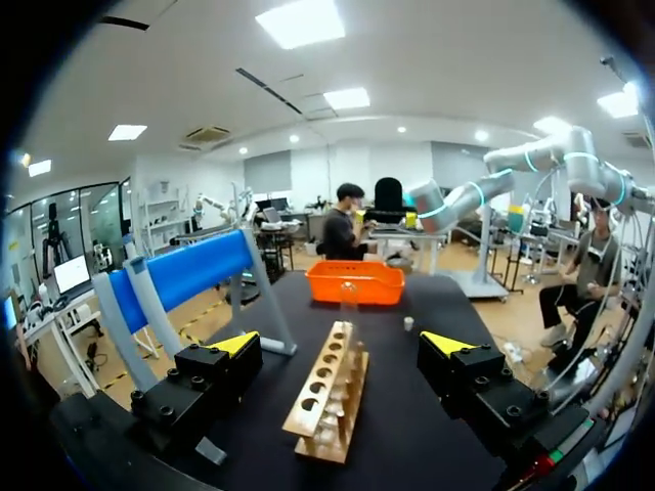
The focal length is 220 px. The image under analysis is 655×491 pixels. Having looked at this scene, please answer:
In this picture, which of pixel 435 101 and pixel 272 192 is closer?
pixel 435 101

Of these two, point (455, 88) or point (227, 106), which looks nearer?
point (455, 88)

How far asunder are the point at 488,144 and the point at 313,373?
6091 millimetres

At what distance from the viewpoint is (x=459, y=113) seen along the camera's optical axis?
274.3 cm

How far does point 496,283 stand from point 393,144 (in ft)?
13.469

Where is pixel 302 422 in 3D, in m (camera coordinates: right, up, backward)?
(-0.040, -0.185, -0.187)

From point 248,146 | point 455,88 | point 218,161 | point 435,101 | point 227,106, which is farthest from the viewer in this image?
point 218,161

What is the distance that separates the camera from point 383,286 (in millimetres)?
599

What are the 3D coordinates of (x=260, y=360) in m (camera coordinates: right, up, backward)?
(-0.040, -0.053, -0.097)

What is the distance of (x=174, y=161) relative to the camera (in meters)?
3.498

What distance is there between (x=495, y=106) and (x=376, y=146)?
10.381 ft

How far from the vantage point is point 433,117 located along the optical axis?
303.0cm

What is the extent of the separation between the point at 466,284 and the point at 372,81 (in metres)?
2.786

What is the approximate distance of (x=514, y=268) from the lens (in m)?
2.780

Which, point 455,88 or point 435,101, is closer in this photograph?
point 455,88

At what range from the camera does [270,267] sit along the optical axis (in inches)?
113.12

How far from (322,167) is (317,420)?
18.775 ft

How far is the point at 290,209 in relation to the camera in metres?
5.780

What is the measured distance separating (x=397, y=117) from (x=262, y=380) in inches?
161.17

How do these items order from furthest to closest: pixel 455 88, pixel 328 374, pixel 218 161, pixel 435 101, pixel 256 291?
pixel 218 161
pixel 435 101
pixel 455 88
pixel 256 291
pixel 328 374

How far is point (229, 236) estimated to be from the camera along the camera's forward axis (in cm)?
33.6

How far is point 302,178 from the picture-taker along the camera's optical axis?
18.124ft

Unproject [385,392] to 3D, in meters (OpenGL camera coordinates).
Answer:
(0.081, -0.233, -0.314)
